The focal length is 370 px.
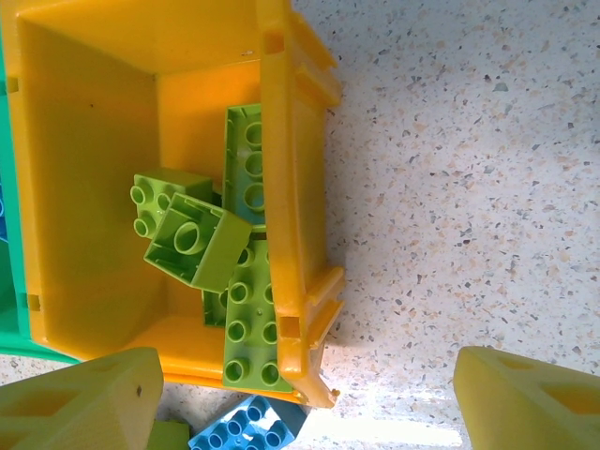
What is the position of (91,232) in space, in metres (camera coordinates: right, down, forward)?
(-0.099, 0.002, 0.171)

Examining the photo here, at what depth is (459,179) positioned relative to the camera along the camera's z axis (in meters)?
0.168

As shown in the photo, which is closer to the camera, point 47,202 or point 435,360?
point 47,202

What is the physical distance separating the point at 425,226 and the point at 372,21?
0.330 feet

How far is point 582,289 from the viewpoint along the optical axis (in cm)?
15.6

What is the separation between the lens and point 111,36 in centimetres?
16.0

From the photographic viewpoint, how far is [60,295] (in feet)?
0.514

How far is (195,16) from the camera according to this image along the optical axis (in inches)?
5.76

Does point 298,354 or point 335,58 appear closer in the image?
point 298,354

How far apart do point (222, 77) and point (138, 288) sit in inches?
4.83

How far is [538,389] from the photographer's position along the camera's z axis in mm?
67

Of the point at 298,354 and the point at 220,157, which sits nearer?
the point at 298,354

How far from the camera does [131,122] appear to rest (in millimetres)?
193

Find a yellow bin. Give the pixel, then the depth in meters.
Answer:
(282, 140), 0.114 meters

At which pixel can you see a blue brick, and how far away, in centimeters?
[244,431], 19.8 centimeters

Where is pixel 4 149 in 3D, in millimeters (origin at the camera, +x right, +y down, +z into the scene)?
(-124, -33, 151)

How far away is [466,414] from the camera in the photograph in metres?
0.088

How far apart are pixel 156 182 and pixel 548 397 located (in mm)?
158

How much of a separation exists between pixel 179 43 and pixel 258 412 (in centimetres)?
18.9
